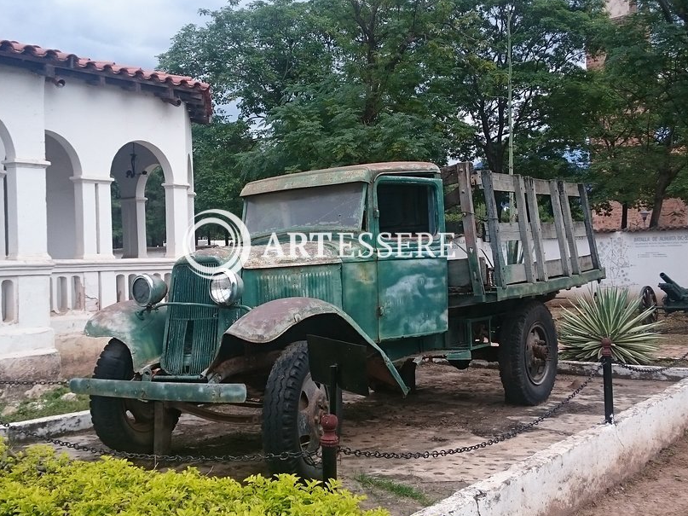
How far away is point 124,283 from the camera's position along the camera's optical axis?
1003 cm

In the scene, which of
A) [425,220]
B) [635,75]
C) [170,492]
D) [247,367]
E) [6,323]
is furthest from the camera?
[635,75]

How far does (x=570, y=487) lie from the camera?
512 centimetres

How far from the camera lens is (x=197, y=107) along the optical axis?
1133 cm

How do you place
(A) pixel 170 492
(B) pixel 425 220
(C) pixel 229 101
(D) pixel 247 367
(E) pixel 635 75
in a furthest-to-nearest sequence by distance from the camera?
(C) pixel 229 101
(E) pixel 635 75
(B) pixel 425 220
(D) pixel 247 367
(A) pixel 170 492

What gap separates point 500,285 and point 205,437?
2.93 metres

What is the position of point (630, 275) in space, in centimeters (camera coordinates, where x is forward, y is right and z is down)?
(1905, 723, 43)

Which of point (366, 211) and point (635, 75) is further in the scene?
point (635, 75)

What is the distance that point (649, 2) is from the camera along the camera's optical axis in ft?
53.4

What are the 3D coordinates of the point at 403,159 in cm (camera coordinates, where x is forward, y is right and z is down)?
(1281, 102, -171)

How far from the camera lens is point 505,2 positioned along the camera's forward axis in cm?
1918

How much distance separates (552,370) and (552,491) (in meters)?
3.09

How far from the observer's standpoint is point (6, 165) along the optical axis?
28.5ft

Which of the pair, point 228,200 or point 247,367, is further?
point 228,200

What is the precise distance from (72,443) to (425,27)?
10.9 metres

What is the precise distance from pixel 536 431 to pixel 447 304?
4.34 ft

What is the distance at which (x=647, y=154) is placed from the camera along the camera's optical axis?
19533 mm

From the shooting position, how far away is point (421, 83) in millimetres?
15040

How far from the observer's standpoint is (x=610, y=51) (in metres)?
17.1

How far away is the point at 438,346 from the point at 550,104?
565 inches

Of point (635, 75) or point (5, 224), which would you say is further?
point (635, 75)

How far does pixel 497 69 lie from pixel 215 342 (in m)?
13.8

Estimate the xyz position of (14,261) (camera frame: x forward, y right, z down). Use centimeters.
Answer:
(848, -382, 4)
